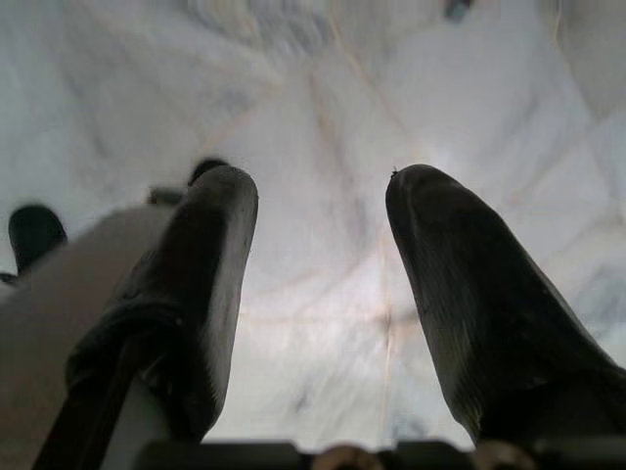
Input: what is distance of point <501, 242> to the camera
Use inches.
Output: ~2.6 inches
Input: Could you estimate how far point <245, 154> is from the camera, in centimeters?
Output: ~58.2 centimeters
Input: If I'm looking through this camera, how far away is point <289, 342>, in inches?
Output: ~25.4 inches
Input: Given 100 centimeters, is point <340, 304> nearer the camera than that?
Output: yes
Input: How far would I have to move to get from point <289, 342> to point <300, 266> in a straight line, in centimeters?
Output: ~12.7 centimeters
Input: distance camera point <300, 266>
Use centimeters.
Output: ~63.0 centimeters
